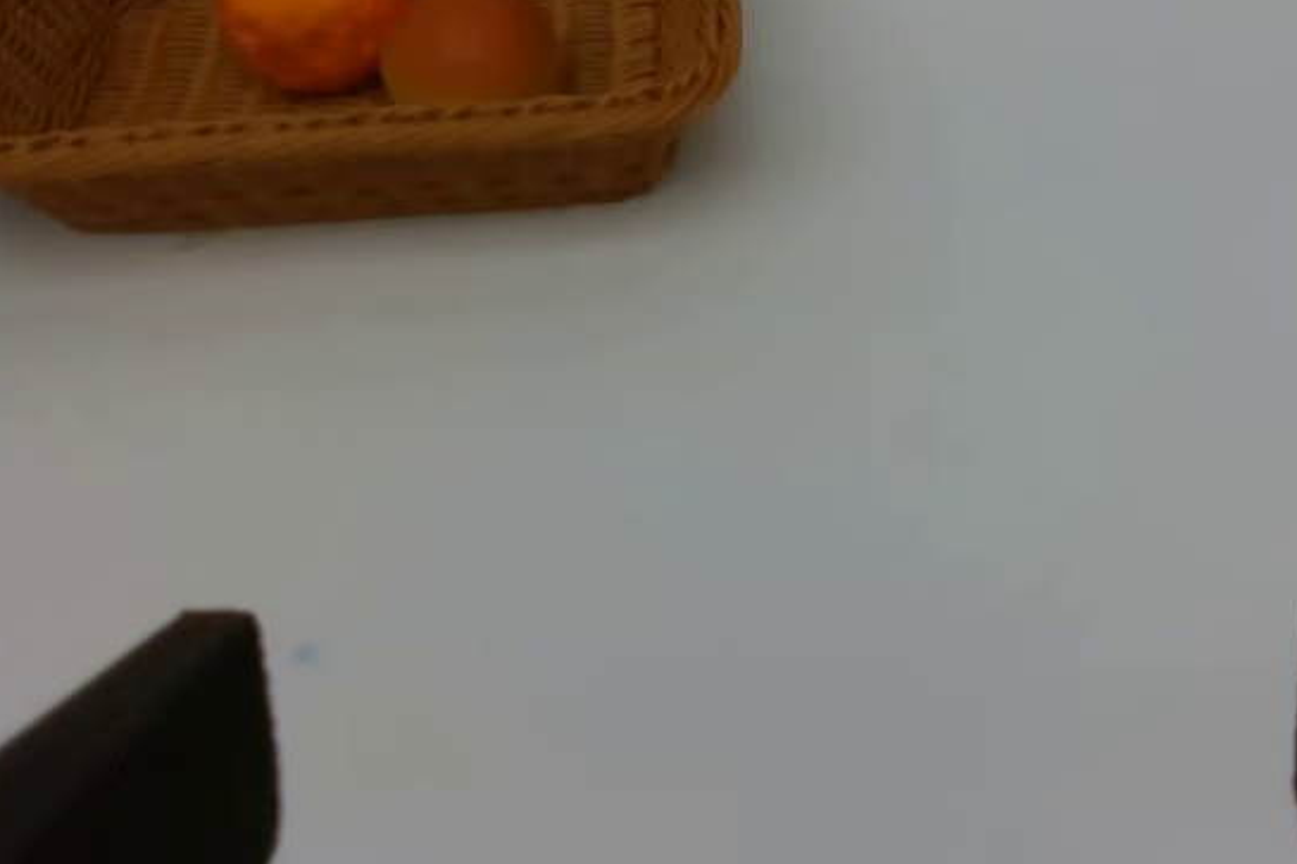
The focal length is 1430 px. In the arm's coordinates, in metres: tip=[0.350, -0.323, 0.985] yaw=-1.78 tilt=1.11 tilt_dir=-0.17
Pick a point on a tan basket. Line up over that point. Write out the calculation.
Tan basket: pixel (358, 172)
Spot straight below the gripper: below the image
Offset right in the image ≈ -0.155 m
Offset up in the image ≈ 0.317 m
Image right, in the arm's axes = (cos(yaw), sin(yaw)) = (cos(-1.78), sin(-1.78)) = (-0.208, -0.978)
Image up, in the arm's axes = (-sin(yaw), cos(yaw)) = (0.978, -0.208)
Move = offset right × image right + offset up × image up = -0.155 × (-0.208, -0.978) + 0.317 × (0.978, -0.208) = (0.342, 0.086) m
New position = tip + move = (0.350, -0.323) + (0.342, 0.086) = (0.692, -0.237) m
Distance to move = √(0.342² + 0.086²) = 0.353 m
Lined up to begin with (within 0.02 m)? 0.353 ≥ 0.02, so no
